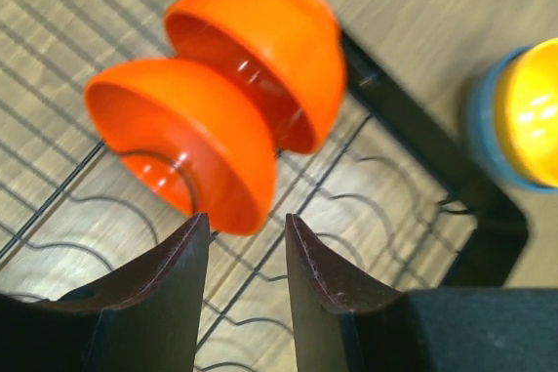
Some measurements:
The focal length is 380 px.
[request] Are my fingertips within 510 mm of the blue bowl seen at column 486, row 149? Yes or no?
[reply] yes
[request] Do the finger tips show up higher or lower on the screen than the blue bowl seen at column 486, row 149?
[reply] lower
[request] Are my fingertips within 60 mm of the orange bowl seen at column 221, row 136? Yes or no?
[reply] yes
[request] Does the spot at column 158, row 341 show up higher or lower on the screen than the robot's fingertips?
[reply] lower
